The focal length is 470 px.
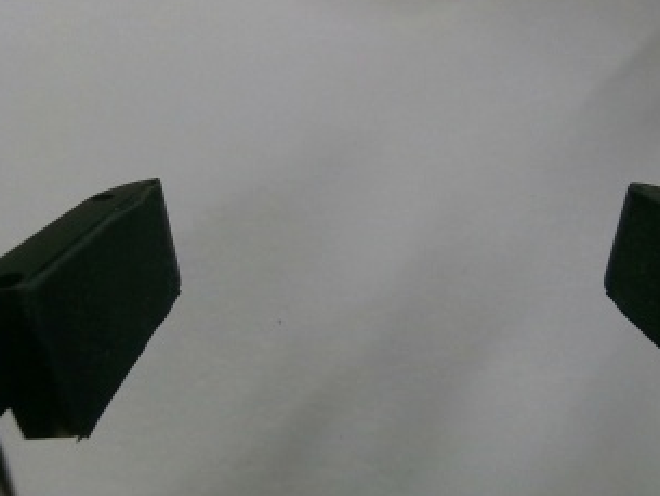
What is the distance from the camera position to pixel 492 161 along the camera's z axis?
0.202 meters

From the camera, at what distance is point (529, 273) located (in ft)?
0.574

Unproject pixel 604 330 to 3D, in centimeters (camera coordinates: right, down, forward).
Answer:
(9.9, 3.0, 16.2)

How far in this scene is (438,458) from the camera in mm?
146

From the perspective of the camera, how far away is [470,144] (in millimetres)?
208

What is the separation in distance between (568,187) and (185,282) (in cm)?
16.2

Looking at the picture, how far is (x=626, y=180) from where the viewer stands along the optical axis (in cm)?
19.3

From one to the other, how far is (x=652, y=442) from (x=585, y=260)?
0.218ft

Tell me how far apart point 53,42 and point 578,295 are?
290 millimetres

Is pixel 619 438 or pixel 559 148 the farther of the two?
pixel 559 148

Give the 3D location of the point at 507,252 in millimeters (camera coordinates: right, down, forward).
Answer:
(70, 2, 180)

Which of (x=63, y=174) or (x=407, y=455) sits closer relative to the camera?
(x=407, y=455)

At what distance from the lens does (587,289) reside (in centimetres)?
17.0

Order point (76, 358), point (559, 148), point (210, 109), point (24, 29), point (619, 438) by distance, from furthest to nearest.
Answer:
point (24, 29)
point (210, 109)
point (559, 148)
point (619, 438)
point (76, 358)

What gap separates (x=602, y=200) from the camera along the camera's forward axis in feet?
0.619

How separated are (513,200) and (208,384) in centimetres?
13.9

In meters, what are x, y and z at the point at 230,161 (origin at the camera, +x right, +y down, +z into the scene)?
(-0.044, -0.039, 0.212)

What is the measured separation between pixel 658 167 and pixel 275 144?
0.561 feet

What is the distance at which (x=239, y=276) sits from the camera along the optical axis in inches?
7.23

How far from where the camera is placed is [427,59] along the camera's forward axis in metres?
0.236

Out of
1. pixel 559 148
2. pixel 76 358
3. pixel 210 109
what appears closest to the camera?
pixel 76 358

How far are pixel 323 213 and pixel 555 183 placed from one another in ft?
0.329

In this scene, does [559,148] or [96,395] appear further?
[559,148]
